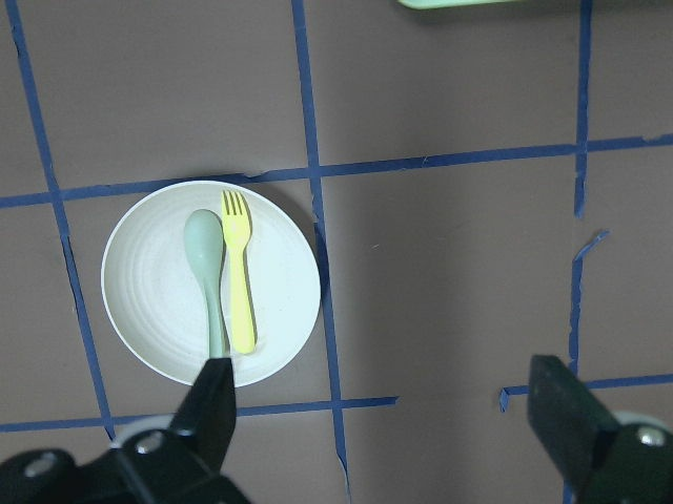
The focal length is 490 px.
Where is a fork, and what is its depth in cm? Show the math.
Pixel: (235, 209)
Edges: (233, 191), (246, 353)
Span in pixels = sqrt((246 - 233)**2 + (353 - 191)**2) = 163 px
True span ~ 15.6 cm
Depth = focal length * true span / span in pixels = 490 * 15.6 / 163 = 46.9 cm
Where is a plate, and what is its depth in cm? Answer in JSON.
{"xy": [153, 298], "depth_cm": 47.4}
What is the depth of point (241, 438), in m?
0.512
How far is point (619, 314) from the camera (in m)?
0.473
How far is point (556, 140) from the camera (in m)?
0.433
